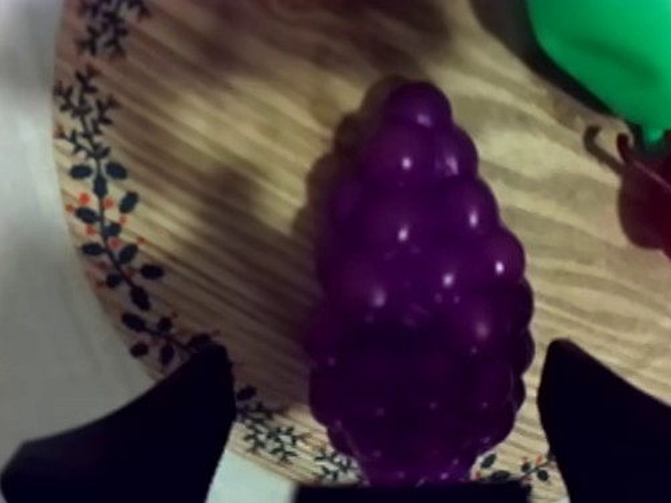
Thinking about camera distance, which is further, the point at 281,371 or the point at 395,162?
the point at 281,371

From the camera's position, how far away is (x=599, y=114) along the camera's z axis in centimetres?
15.9

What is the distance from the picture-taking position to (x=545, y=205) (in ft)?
0.555

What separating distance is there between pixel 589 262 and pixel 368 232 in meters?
0.098

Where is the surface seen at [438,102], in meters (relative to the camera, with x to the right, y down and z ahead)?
(0.028, -0.041, 0.135)

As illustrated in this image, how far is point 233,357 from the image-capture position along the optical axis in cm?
17.4

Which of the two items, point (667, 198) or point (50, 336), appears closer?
point (667, 198)

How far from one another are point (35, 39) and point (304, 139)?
10.4 cm

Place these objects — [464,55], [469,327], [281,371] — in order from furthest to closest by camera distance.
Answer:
[281,371] → [464,55] → [469,327]

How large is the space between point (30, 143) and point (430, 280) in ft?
0.473

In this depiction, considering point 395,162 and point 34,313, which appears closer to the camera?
point 395,162

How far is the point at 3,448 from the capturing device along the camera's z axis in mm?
198

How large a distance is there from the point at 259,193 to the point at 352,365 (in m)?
0.067

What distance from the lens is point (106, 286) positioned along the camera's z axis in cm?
16.3

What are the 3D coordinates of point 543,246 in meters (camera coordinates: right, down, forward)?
(0.073, -0.002, 0.173)

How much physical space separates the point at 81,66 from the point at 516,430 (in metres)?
0.206

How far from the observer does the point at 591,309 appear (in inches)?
7.15

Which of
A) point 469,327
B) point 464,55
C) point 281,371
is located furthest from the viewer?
point 281,371

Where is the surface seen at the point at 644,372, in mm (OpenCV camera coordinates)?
(131, 52, 188)

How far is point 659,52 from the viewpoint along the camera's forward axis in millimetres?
101

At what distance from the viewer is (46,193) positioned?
164 millimetres

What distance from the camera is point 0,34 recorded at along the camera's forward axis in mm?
145

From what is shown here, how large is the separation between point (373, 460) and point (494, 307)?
0.050 m
